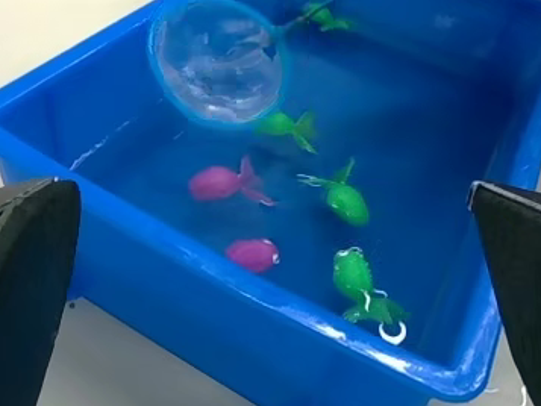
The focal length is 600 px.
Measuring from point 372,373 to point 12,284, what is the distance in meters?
0.127

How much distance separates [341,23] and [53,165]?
274mm

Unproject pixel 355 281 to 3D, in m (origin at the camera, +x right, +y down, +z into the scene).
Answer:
(0.035, 0.032, 0.250)

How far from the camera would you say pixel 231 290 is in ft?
0.575

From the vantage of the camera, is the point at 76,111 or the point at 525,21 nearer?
the point at 76,111

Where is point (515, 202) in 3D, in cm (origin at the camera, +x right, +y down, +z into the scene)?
(3.6, 0.0, 8.8)

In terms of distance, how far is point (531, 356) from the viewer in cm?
8.5

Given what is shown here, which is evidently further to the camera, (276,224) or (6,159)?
(276,224)

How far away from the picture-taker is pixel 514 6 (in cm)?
35.7

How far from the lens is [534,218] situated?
8.2 centimetres

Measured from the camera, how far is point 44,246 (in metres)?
0.082

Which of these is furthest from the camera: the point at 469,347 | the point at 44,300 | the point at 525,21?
the point at 525,21

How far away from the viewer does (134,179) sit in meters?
0.291

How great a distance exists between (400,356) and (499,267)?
79 mm

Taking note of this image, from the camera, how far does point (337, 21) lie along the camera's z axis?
41.8cm

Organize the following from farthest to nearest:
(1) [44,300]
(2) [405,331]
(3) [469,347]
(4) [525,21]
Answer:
1. (4) [525,21]
2. (2) [405,331]
3. (3) [469,347]
4. (1) [44,300]

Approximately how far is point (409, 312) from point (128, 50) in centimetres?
17.2

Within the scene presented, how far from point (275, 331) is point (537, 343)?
11.2 cm

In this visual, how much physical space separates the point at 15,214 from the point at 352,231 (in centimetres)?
22.1

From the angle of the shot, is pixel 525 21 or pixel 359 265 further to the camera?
pixel 525 21

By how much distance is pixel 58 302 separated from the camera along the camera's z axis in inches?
3.54

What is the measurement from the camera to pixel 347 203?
0.283 meters

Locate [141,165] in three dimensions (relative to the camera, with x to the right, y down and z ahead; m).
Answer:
(-0.066, -0.019, 0.299)
